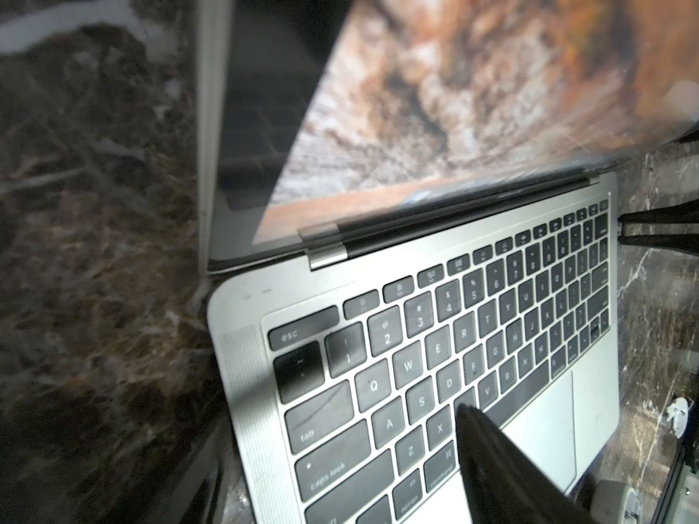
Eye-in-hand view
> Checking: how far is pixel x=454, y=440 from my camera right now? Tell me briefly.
Looks like 15.0 cm.
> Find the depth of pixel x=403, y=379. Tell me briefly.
Somewhere near 12.9 cm.
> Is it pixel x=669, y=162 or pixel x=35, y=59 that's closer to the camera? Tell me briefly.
Closer: pixel x=35, y=59
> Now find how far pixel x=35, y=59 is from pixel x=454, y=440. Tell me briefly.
Straight line: 19.8 cm.
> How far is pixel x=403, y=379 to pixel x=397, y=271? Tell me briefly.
About 4.4 cm, straight-line.
